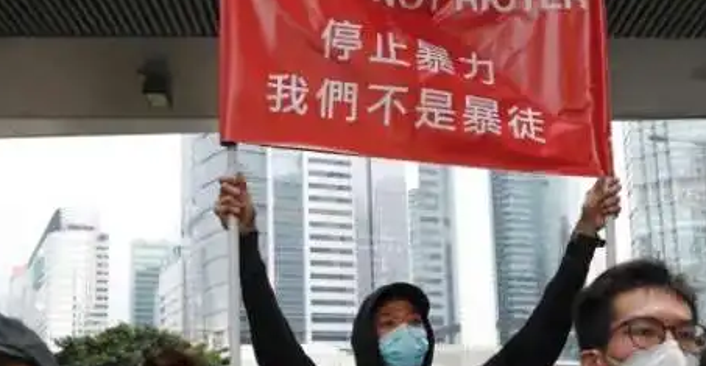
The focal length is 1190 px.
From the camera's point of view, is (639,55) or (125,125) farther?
(125,125)

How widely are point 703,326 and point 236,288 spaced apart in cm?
158

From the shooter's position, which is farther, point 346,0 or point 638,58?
point 638,58

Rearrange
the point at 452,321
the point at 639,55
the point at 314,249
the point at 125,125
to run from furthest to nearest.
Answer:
the point at 452,321 > the point at 314,249 > the point at 125,125 > the point at 639,55

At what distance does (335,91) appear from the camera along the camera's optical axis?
3912 millimetres

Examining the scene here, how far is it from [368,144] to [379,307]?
565 millimetres

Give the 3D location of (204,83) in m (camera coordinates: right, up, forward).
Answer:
(-1.13, 0.77, 9.17)

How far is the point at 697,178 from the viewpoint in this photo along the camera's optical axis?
67.9 metres

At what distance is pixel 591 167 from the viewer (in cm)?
392

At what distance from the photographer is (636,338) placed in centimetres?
244

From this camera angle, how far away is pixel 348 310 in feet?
196

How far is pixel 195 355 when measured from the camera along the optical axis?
14.7 feet

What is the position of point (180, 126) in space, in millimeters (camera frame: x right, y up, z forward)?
(-1524, 496, 10581)

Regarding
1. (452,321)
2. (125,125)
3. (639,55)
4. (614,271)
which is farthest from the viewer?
(452,321)

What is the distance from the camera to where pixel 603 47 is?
4.06 m

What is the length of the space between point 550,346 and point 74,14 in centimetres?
482

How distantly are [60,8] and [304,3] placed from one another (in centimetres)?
387

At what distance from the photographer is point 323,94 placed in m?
3.91

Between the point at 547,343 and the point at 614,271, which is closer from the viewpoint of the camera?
the point at 614,271

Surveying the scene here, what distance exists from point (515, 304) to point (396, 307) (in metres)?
56.9

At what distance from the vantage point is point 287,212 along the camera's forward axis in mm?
60728

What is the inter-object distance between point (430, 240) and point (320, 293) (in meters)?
9.73

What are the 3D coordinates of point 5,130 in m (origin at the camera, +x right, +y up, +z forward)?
(-3.28, 0.50, 11.43)
